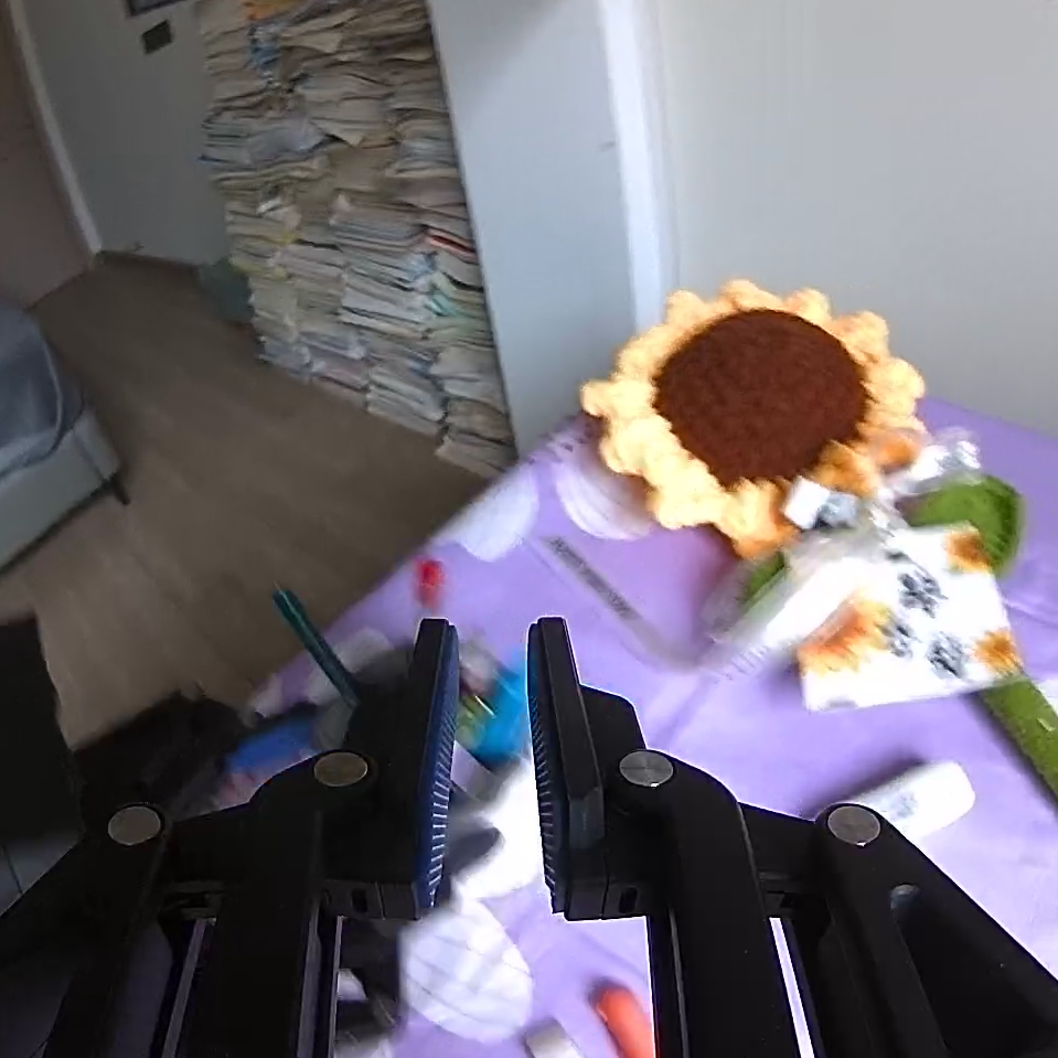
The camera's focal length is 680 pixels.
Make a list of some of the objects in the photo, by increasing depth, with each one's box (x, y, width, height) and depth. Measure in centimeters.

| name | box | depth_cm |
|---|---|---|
| white eraser | [849, 761, 126, 80] | 21.1 |
| crochet sunflower | [580, 280, 343, 276] | 35.5 |

